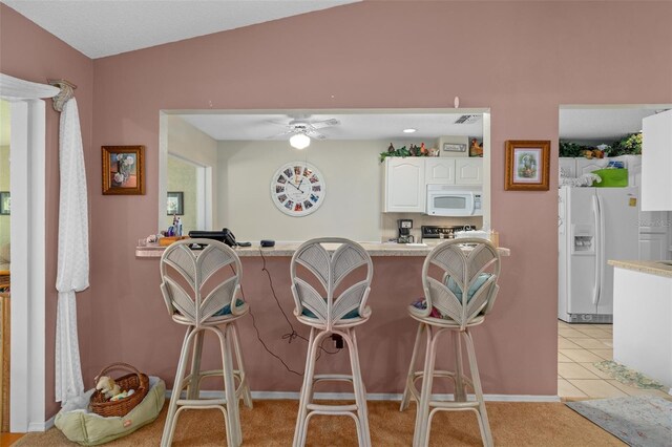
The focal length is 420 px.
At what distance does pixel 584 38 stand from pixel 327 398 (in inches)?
115

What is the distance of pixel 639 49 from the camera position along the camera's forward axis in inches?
108

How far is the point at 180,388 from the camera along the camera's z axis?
2.18 metres

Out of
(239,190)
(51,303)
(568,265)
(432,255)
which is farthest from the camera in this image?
(239,190)

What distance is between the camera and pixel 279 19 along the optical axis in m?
2.83

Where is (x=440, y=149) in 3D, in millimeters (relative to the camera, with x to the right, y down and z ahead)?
(1327, -940, 5355)

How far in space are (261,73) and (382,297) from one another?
5.60 ft

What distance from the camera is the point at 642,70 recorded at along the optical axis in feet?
9.00

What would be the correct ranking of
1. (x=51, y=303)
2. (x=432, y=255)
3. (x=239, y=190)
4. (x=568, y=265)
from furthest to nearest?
(x=239, y=190), (x=568, y=265), (x=51, y=303), (x=432, y=255)

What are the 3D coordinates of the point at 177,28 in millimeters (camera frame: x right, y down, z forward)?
(-1006, -1240, 2684)

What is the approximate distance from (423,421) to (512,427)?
2.22 feet

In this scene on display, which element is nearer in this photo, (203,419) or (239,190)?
(203,419)

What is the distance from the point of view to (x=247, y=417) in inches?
101

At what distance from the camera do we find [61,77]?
8.36ft

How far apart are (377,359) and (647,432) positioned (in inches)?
62.4

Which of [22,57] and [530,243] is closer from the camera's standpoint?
[22,57]

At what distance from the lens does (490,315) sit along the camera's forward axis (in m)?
2.81

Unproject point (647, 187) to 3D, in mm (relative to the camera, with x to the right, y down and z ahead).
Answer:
(2477, -288, 3354)

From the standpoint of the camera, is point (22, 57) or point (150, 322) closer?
point (22, 57)

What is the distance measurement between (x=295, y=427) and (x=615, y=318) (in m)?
2.95

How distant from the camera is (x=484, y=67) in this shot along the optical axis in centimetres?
280

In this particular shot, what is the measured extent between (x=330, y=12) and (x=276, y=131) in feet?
8.49

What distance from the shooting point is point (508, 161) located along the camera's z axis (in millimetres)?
2771
